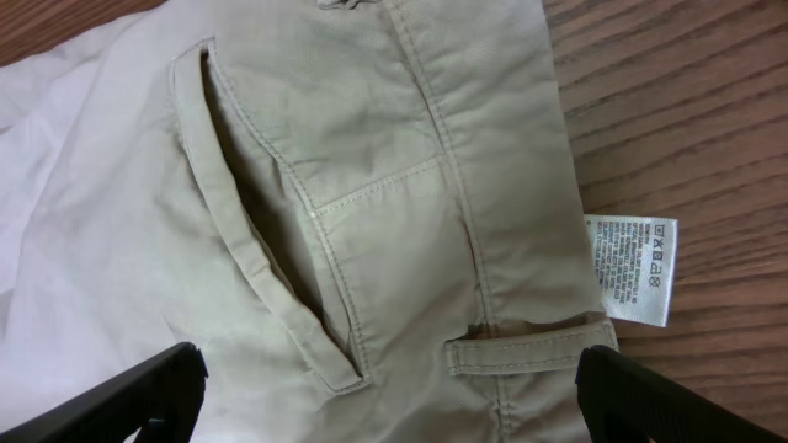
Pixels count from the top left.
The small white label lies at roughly 157 millimetres from the camera.
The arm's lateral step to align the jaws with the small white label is 96 millimetres right.
